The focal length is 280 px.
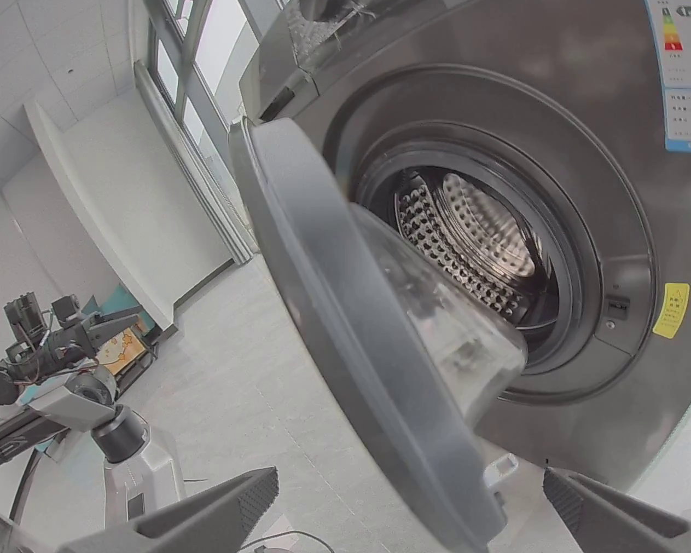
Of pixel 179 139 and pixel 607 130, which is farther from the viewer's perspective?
pixel 179 139

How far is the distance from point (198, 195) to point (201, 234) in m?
0.491

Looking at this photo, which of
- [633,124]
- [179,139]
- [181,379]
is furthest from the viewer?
[179,139]

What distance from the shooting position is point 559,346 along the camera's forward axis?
244 mm

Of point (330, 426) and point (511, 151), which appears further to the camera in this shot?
point (330, 426)

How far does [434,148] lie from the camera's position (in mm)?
245

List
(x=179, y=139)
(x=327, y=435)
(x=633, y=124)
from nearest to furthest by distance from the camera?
(x=633, y=124) → (x=327, y=435) → (x=179, y=139)

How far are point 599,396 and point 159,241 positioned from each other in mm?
4057

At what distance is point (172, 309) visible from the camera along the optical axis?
10.072ft

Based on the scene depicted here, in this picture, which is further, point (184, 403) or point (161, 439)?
point (184, 403)

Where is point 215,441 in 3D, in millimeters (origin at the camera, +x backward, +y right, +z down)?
(-1021, -562, 643)

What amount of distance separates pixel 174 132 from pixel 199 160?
18.07 inches

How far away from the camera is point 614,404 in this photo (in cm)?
20.2

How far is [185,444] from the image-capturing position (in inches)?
43.44

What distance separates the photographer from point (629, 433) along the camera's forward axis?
19.6 centimetres

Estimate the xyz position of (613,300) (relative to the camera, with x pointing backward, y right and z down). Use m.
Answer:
(-0.172, 0.220, 0.011)

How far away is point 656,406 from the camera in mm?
157

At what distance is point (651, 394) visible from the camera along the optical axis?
0.523 feet

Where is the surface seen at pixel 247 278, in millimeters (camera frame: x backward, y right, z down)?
(-2929, -1009, 8)

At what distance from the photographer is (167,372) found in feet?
6.522

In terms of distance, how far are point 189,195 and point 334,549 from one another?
3.922 m

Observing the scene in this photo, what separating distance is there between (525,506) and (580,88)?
643 millimetres

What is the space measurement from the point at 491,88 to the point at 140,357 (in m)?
3.041
